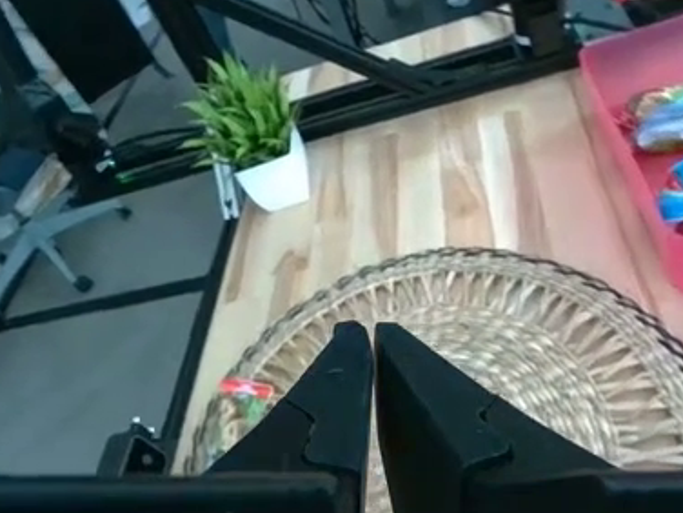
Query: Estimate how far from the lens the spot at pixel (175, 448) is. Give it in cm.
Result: 47.9cm.
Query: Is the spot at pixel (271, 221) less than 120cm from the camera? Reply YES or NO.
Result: YES.
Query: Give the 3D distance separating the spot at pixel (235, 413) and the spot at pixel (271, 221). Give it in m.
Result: 0.248m.
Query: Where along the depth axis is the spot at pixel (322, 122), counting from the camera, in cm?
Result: 71.1cm.
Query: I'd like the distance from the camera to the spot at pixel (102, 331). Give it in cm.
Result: 192.6cm.
